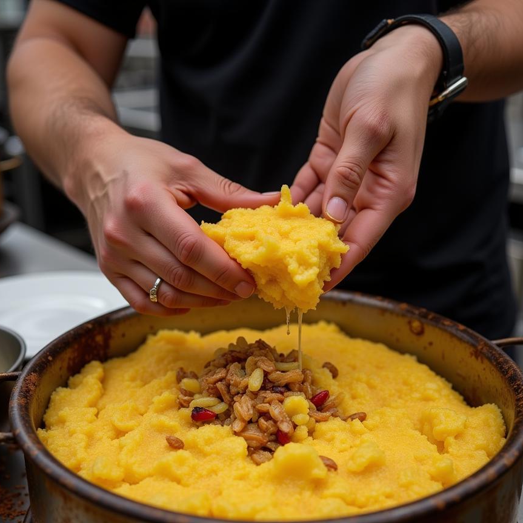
Do you know how wide the wristwatch is?
Answer: Approximately 6.3 cm
Report the longest visible dimension of the watch buckle.
Answer: Approximately 3.0 cm
The watch buckle is how far from the camera?
Answer: Approximately 64.5 cm
